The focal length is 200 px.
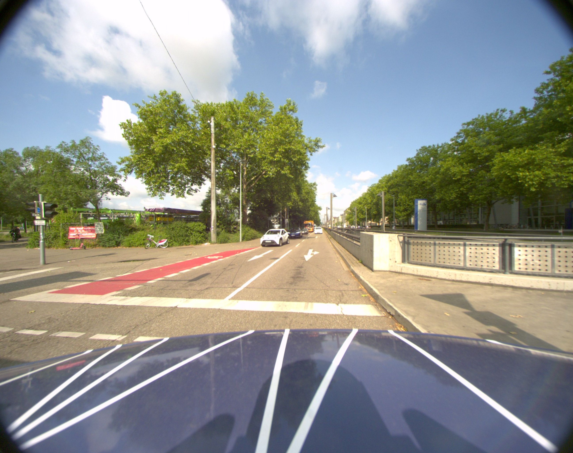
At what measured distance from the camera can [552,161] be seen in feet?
51.8

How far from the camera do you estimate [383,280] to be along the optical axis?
18.4 ft

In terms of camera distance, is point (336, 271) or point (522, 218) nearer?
point (336, 271)

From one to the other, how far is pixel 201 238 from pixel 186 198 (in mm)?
3892

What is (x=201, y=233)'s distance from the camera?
18.3 m

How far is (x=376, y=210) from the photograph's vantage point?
240 feet

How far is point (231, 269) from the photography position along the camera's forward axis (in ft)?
27.9

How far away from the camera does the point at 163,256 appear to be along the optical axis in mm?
13153

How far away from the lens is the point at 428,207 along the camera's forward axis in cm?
3481

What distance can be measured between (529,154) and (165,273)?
2745 cm

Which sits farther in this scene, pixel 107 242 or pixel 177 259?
pixel 107 242

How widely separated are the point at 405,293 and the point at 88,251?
804 inches

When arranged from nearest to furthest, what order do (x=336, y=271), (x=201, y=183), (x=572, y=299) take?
(x=572, y=299) < (x=336, y=271) < (x=201, y=183)

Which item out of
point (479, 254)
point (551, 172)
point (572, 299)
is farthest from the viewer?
point (551, 172)

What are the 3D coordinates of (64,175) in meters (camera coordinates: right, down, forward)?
(-14.13, -3.34, 12.77)

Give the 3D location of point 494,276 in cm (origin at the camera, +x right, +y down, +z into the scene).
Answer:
(340, 79, 332)

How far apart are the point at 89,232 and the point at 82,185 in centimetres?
481

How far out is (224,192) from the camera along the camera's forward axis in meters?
21.8

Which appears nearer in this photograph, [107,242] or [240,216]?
[107,242]

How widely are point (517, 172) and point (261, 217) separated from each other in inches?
1114

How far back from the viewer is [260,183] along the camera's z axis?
25.4 m

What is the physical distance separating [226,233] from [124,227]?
8.24 metres

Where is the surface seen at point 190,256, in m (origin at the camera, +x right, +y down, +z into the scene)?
(-6.38, 1.81, 13.24)
